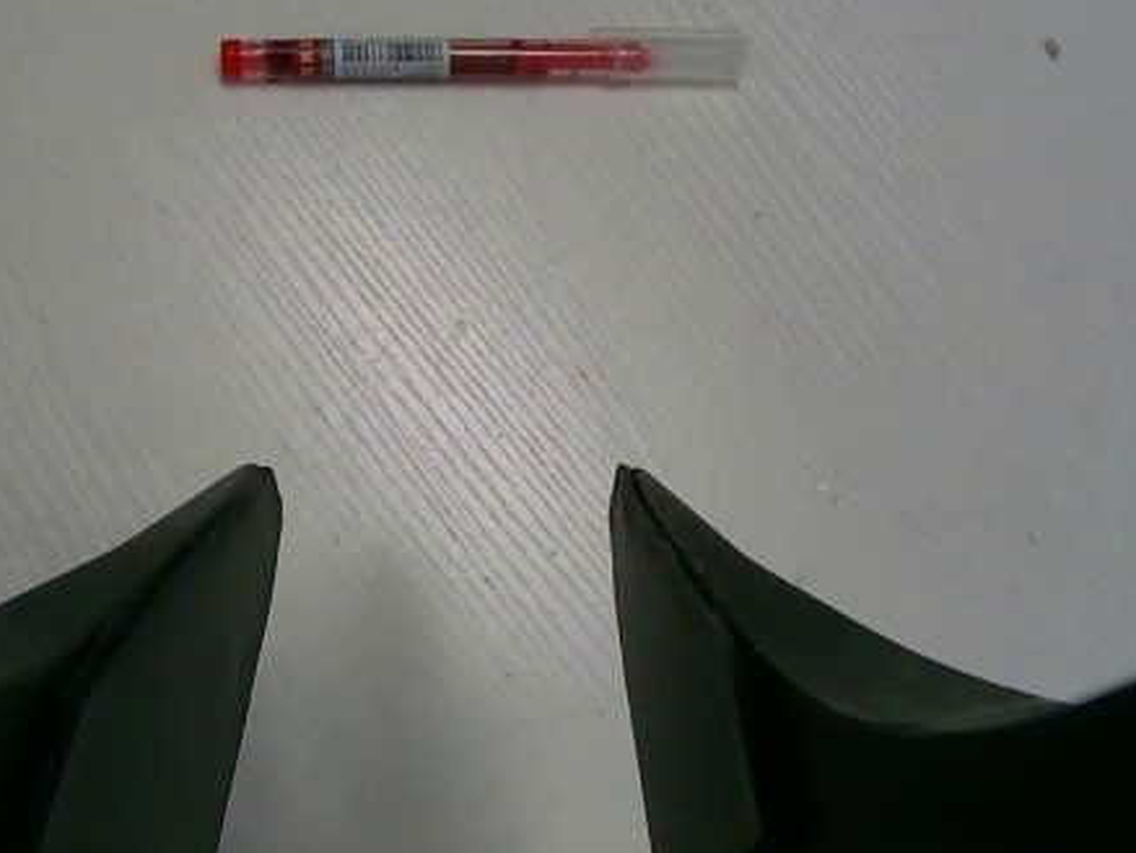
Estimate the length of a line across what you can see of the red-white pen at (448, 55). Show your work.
Real span ~ 14.0 cm
Edges: (221, 54), (742, 57)
Apparent span = sqrt((742 - 221)**2 + (57 - 54)**2) = 521 px
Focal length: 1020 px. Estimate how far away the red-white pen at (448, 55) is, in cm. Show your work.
Distance from the camera = focal length * real span / apparent span = 1020 * 14.0 / 521 = 27.4 cm
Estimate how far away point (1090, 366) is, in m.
0.286
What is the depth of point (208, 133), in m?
0.257
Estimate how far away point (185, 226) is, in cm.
25.1
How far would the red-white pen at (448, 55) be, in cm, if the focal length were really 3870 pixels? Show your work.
Distance from the camera = focal length * real span / apparent span = 3870 * 14.0 / 521 = 104.0 cm
